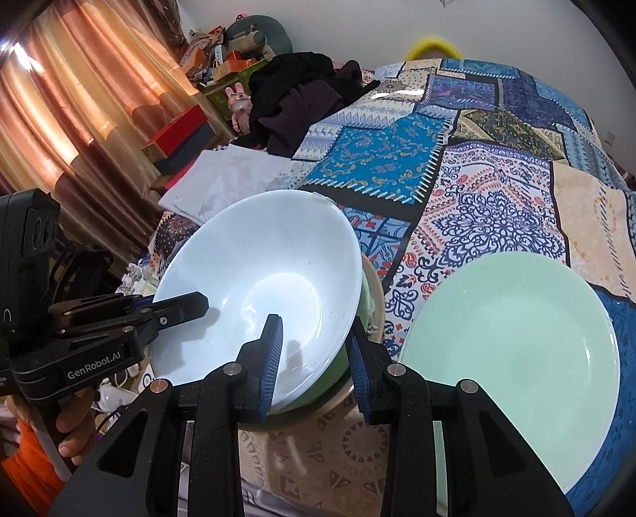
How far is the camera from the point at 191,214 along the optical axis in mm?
632

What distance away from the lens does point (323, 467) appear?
0.123 meters

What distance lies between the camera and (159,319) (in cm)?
13.3

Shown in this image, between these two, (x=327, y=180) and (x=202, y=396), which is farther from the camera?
(x=327, y=180)

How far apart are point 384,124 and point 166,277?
0.507m

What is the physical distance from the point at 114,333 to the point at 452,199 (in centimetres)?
31.7

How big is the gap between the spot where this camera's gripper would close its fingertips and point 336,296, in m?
0.025

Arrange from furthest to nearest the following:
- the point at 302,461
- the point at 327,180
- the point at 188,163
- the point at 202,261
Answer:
the point at 188,163 → the point at 327,180 → the point at 202,261 → the point at 302,461

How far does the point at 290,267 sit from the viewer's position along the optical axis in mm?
176

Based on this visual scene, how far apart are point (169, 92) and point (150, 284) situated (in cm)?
139.9

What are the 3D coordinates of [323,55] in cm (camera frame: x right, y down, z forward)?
(3.9, -68.8, 59.3)

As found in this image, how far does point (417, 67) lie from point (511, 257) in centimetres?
75.0

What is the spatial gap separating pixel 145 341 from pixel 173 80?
1.773m

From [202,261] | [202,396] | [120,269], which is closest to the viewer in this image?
[202,396]

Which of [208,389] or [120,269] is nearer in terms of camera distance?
[208,389]

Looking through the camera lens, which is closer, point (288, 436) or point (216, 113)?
point (288, 436)

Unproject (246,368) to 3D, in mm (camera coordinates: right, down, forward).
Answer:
(-23, 36, 79)

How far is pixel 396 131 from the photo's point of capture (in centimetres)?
36.4

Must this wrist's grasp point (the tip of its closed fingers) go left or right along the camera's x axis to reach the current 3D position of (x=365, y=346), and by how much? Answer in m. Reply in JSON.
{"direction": "right", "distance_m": 0.020}

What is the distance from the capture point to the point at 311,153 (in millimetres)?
507

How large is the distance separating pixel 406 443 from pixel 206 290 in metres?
0.171

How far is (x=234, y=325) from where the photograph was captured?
0.568ft

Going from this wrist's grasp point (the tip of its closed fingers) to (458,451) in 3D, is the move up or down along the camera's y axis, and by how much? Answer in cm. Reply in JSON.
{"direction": "down", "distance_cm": 1.9}

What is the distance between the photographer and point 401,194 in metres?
0.269

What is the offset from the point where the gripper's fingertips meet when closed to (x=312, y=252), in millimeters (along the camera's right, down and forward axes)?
(0, -44, 32)

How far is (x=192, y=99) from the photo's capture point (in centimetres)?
121.1

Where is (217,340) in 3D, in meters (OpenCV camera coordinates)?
(-0.069, 0.055, 0.165)
